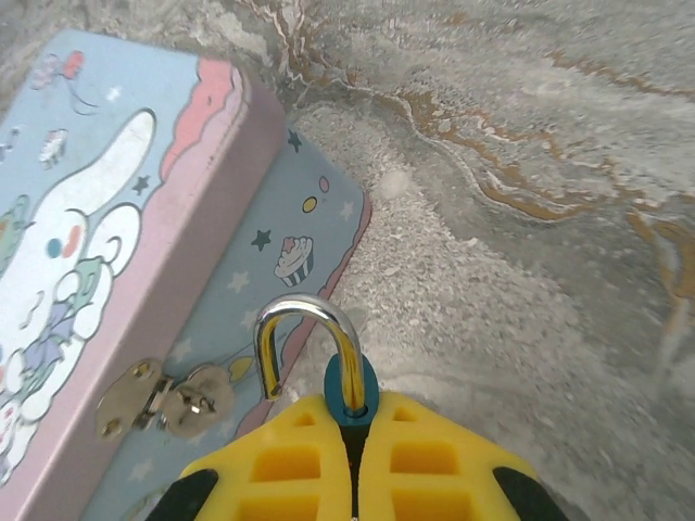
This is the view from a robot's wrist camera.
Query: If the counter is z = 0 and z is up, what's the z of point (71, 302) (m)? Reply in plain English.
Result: Its height is 0.075 m.
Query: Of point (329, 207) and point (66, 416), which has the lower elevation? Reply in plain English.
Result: Point (329, 207) is lower.
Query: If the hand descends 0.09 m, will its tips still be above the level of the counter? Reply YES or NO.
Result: NO
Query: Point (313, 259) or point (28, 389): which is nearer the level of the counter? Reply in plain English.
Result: Point (313, 259) is lower.
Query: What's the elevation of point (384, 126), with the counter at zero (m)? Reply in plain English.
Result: Its height is 0.000 m.
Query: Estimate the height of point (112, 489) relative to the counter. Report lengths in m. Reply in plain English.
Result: It's 0.055 m up.
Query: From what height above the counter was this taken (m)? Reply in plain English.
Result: The camera is at 0.136 m.
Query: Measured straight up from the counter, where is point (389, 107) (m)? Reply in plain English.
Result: It's 0.000 m up.
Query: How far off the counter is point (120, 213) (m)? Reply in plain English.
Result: It's 0.075 m up.
